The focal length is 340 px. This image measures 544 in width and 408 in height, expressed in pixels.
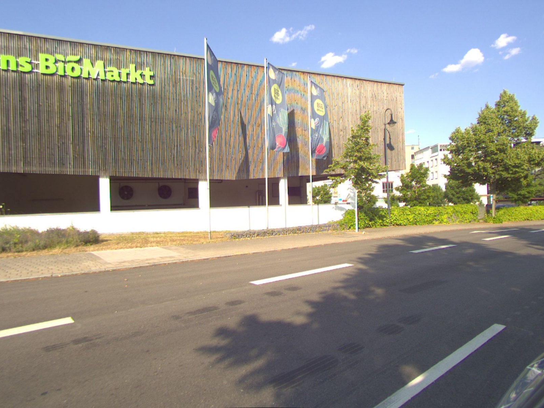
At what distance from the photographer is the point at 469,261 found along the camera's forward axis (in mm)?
8413

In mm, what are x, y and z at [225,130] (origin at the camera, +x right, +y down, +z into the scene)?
(-2431, -3666, 17412)

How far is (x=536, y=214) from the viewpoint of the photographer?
1060 inches

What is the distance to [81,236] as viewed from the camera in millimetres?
11077

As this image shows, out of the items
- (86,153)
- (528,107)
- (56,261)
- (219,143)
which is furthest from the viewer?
(528,107)

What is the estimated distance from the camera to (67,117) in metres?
14.7

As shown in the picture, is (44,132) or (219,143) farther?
(219,143)

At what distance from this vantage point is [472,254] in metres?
9.54

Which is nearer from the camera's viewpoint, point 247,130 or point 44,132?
point 44,132

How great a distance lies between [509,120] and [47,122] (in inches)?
1121

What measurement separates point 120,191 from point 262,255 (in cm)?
1464

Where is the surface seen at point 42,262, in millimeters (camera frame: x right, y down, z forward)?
(-5443, 1342, 7914)

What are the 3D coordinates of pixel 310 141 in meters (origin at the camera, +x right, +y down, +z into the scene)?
(1.96, -3.08, 17.39)

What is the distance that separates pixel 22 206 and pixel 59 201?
1839 millimetres

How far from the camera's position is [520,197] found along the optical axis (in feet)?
138

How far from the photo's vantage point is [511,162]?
2186 centimetres

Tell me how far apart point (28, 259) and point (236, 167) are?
419 inches

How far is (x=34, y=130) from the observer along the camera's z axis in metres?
14.2

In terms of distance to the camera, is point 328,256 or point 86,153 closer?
point 328,256

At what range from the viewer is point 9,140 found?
13.9m

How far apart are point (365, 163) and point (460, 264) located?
25.5ft

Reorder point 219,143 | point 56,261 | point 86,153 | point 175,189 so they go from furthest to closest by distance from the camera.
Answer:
point 175,189 > point 219,143 > point 86,153 > point 56,261

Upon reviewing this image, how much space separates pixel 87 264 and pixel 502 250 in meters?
11.6
